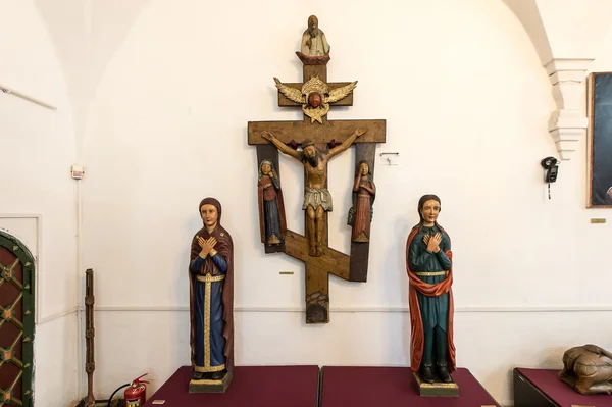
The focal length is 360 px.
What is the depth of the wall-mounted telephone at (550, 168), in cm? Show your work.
Edge pixels: (549, 156), (549, 183)
Actual size parallel to the image plane ≈ 18.4 cm
Size in the image = 183 - 156 = 27 px
Depth = focal length · actual size / size in the image = 360 · 18.4 / 27 = 245.3 cm
